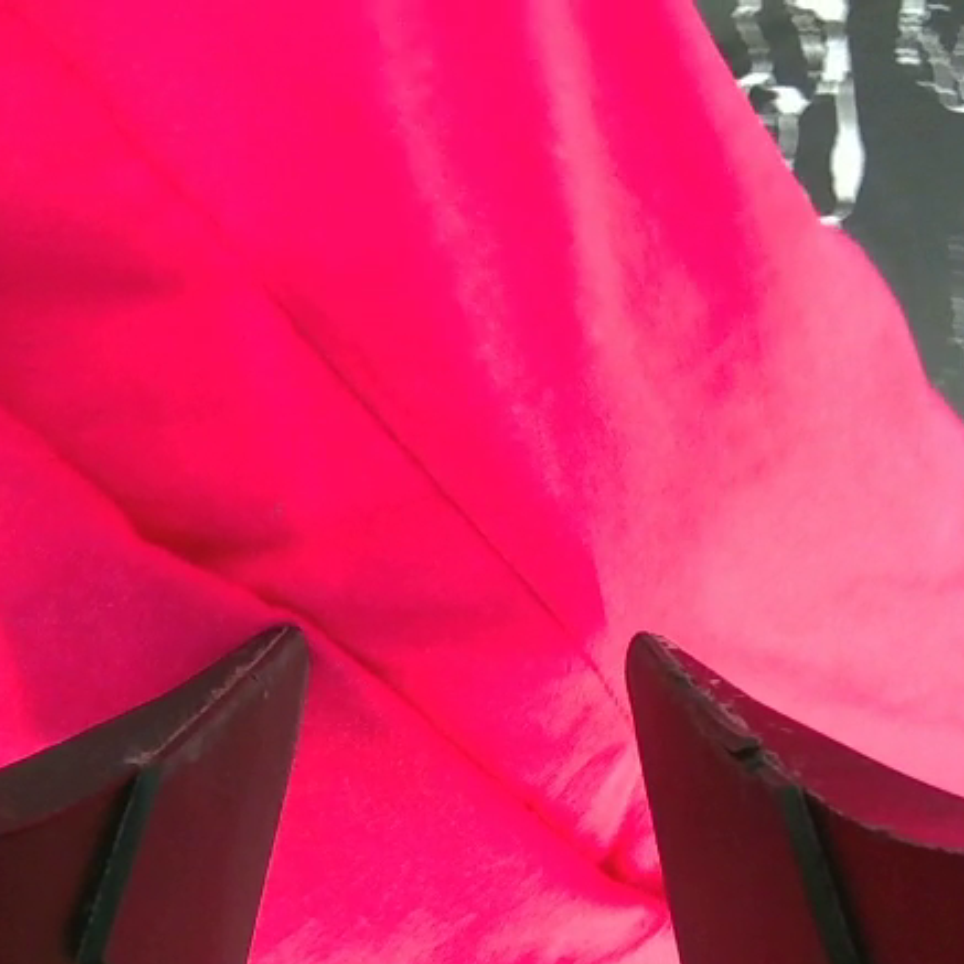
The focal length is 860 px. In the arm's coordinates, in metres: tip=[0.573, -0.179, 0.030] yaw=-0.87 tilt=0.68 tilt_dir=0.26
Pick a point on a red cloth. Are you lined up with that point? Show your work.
Red cloth: pixel (435, 336)
Spot straight below the gripper: (451, 638)
Error right in the picture ≈ -0.004 m
Error up in the picture ≈ 0.053 m
Picture right, in the arm's axes = (cos(yaw), sin(yaw)) = (cos(-0.87), sin(-0.87)) = (0.645, -0.764)
Picture up, in the arm's axes = (-sin(yaw), cos(yaw)) = (0.764, 0.645)
Move = error right · picture right + error up · picture up = -0.004 · (0.645, -0.764) + 0.053 · (0.764, 0.645) = (0.038, 0.037) m
Goal = tip + move = (0.573, -0.179) + (0.038, 0.037) = (0.611, -0.142) m
Distance to move = √(0.038² + 0.037²) = 0.053 m
Lined up (within 0.02 m)? 0.053 ≥ 0.02, so no
